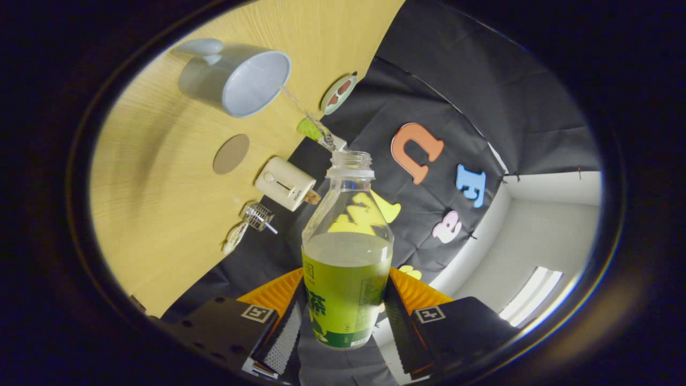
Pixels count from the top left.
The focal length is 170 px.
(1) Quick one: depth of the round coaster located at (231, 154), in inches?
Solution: 11.3 inches.
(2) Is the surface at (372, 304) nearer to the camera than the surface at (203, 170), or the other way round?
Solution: The surface at (372, 304).
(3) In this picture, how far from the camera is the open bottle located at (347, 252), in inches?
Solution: 3.3 inches.
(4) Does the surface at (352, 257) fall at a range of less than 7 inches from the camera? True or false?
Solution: True.
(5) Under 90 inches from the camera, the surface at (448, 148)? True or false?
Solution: True.
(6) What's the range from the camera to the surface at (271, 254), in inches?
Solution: 33.1 inches.
